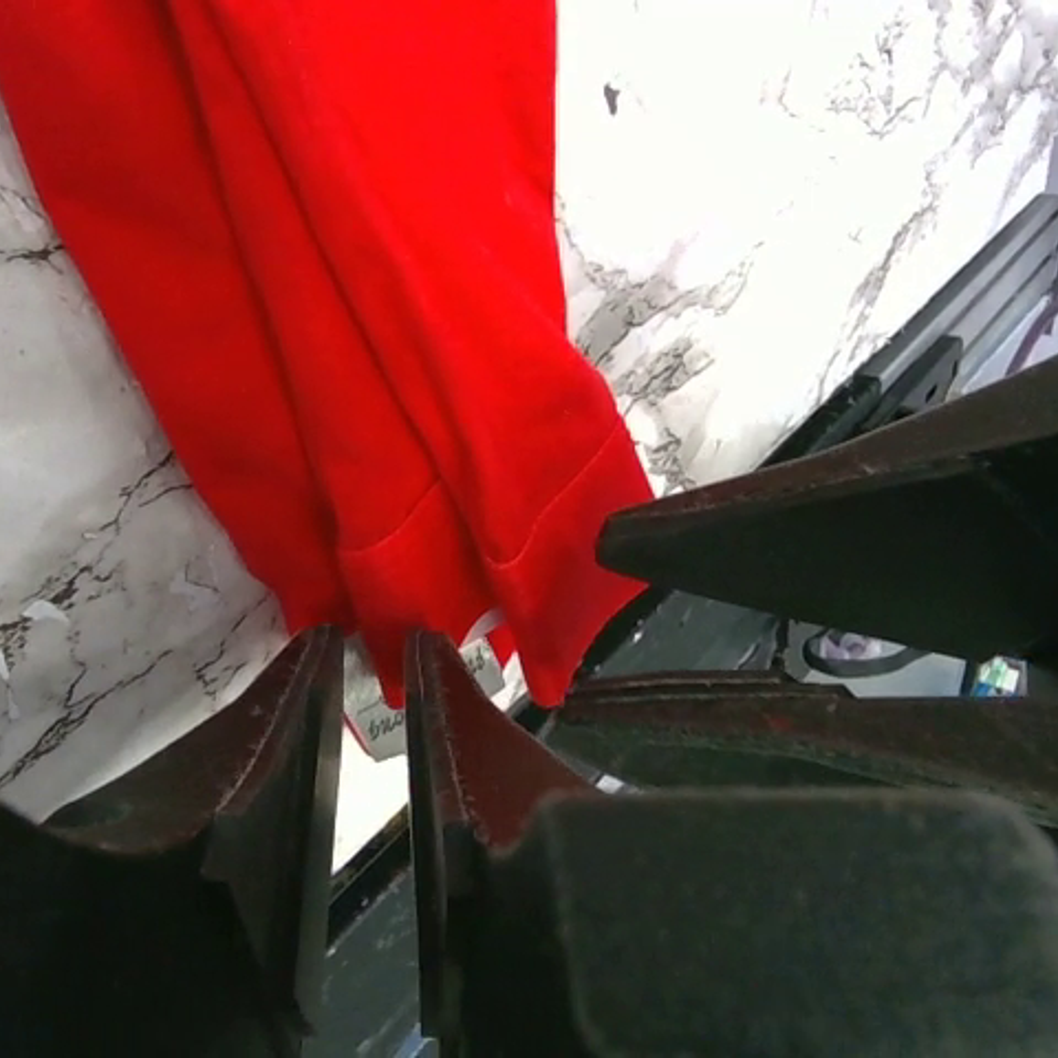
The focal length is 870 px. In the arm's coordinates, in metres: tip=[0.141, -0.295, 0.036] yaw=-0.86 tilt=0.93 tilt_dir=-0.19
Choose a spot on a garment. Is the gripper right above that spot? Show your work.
Garment: at (296, 192)
Where the gripper would land: (373, 648)
Error right in the picture ≈ -0.010 m
Error up in the picture ≈ 0.073 m
Picture right, in the arm's axes = (cos(yaw), sin(yaw)) = (cos(-0.86), sin(-0.86)) = (0.652, -0.758)
Picture up, in the arm's axes = (-sin(yaw), cos(yaw)) = (0.758, 0.652)
Move = error right · picture right + error up · picture up = -0.010 · (0.652, -0.758) + 0.073 · (0.758, 0.652) = (0.049, 0.055) m
New position = tip + move = (0.141, -0.295) + (0.049, 0.055) = (0.190, -0.240) m
Length of the move = √(0.049² + 0.055²) = 0.074 m
Lined up (within 0.02 m)? 0.074 ≥ 0.02, so no
